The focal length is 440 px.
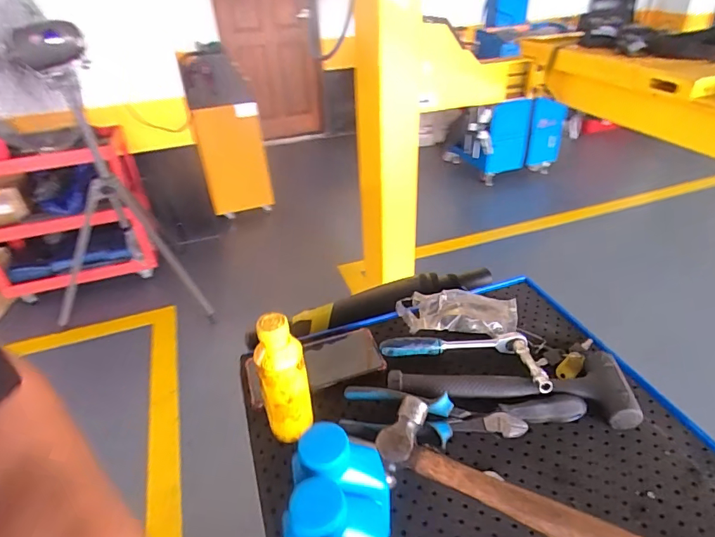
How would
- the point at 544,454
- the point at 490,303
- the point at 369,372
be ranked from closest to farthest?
1. the point at 544,454
2. the point at 369,372
3. the point at 490,303

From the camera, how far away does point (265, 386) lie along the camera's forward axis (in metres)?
0.453

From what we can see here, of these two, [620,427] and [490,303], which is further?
[490,303]

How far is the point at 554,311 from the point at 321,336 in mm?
335

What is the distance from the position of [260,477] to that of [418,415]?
7.13 inches

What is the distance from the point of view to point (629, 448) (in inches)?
18.61

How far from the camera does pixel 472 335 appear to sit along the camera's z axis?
1.992ft

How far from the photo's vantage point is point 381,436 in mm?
472

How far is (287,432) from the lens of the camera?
1.608ft

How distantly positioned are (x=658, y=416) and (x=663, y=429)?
0.70 inches

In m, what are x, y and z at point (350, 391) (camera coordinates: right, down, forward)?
(-0.008, 0.145, 0.523)

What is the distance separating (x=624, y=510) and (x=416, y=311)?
0.335 metres

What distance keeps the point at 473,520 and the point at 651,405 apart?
0.258 metres

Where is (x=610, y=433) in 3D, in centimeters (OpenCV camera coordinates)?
(27.9, 18.3, 48.6)

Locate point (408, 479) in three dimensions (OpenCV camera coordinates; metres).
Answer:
(0.052, 0.217, 0.457)

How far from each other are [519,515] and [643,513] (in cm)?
14.0

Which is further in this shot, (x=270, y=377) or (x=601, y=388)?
(x=601, y=388)

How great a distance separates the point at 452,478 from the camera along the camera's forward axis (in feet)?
1.373

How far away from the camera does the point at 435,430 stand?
1.567ft

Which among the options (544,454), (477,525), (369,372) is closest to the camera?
(477,525)

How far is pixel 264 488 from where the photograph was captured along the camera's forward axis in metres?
0.467

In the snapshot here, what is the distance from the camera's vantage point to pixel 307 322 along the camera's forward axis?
2.297ft

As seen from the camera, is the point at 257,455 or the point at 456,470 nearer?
the point at 456,470
